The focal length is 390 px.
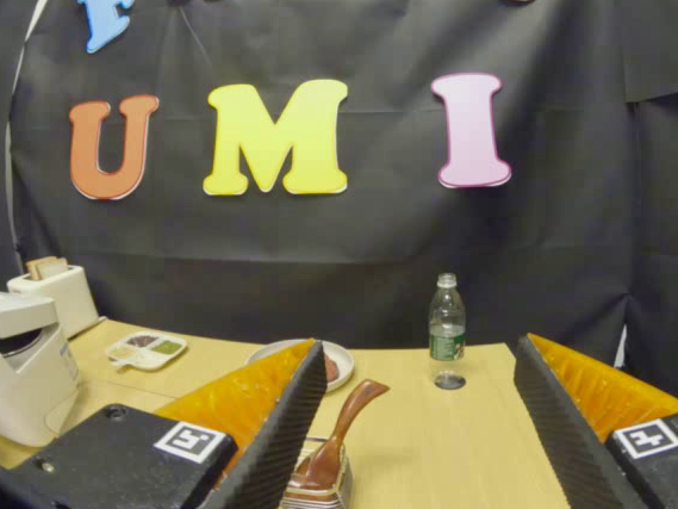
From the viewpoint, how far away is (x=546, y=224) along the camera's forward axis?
0.77 m

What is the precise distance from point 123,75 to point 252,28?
1.274 feet

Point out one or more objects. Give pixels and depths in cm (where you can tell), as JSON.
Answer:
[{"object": "wooden table", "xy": [459, 473], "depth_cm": 38.0}, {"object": "rice cooker", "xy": [0, 372]}, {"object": "wooden spoon", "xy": [343, 428], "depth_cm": 36.8}, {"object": "small sauce tray", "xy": [149, 347], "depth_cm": 73.8}, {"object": "chopstick holder", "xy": [321, 501]}]

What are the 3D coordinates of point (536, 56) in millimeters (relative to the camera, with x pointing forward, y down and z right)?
(668, -504, 438)

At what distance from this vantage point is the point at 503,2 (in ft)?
2.18

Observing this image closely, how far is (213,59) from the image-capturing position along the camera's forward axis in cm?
79.5

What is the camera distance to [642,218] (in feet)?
2.24

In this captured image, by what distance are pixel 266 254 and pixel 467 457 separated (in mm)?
627

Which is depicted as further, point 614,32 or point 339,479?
point 614,32

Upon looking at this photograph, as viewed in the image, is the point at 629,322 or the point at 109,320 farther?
the point at 109,320

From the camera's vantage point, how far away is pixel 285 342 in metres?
0.76

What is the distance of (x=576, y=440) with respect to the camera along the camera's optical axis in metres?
0.07

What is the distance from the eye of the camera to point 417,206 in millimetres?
800

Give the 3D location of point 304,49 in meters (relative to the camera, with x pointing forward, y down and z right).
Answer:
(0.774, -0.535, -0.103)

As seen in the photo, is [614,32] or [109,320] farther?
[109,320]

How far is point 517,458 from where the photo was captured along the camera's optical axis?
386mm

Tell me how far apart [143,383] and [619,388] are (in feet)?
2.39

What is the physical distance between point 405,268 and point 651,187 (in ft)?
2.02
